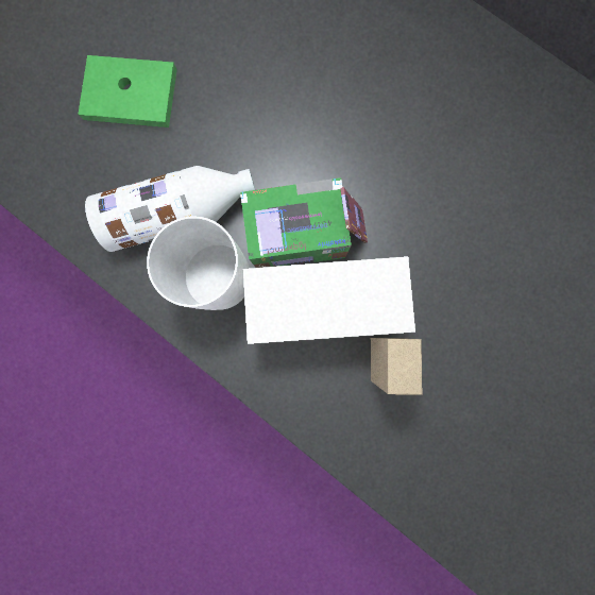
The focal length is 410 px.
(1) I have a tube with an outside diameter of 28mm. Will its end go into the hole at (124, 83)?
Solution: No
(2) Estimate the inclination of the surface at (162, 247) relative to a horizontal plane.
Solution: 90 degrees
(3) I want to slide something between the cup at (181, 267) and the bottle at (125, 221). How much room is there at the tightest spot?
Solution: 17mm
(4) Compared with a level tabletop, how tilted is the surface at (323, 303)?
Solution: 0 degrees
